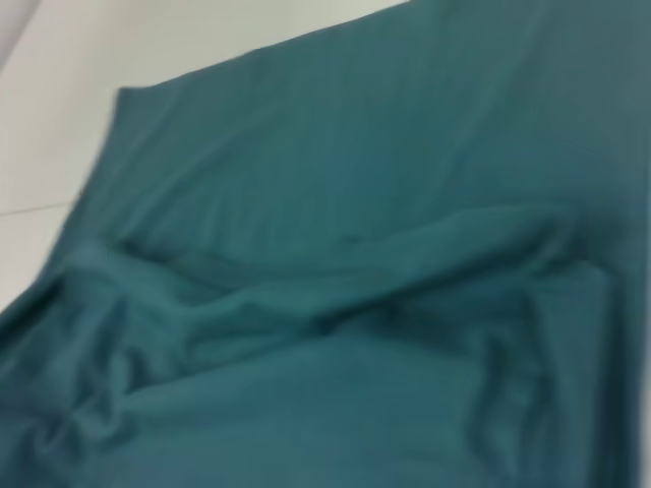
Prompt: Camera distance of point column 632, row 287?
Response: ~12.1 in

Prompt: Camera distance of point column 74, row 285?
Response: ~22.1 in

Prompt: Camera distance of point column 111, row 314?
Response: ~20.2 in

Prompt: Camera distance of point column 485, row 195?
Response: ~14.8 in

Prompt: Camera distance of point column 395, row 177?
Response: ~16.6 in

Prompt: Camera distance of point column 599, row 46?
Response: ~15.3 in

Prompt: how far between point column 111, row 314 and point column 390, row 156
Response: ~10.4 in

